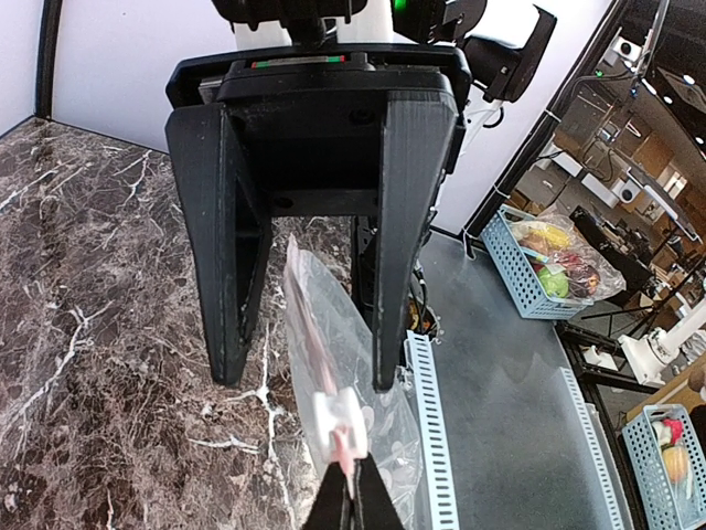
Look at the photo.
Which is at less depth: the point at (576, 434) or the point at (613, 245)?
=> The point at (576, 434)
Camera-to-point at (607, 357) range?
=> About 29.9 inches
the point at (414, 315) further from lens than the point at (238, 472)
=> Yes
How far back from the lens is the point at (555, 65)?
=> About 23.1 inches
